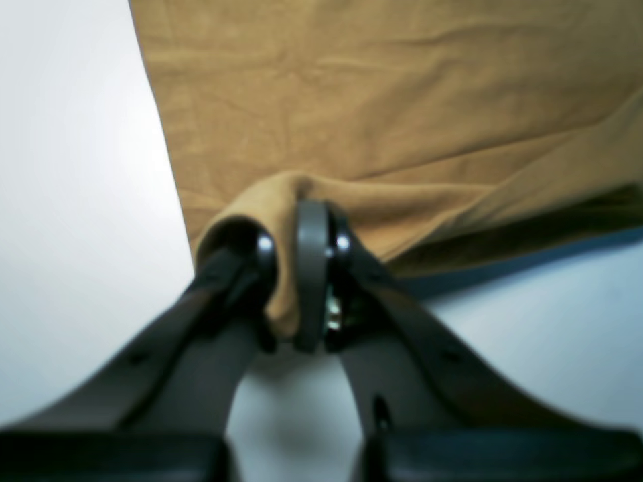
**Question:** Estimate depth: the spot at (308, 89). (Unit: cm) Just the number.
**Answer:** 23.0

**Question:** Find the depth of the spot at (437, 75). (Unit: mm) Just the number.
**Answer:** 251

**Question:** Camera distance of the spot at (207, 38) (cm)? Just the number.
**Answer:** 22.1

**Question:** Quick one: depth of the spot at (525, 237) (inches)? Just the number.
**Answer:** 9.5

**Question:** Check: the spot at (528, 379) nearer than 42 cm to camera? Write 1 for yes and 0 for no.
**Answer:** 1

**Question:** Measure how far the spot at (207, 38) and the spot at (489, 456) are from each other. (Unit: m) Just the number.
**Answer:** 0.250

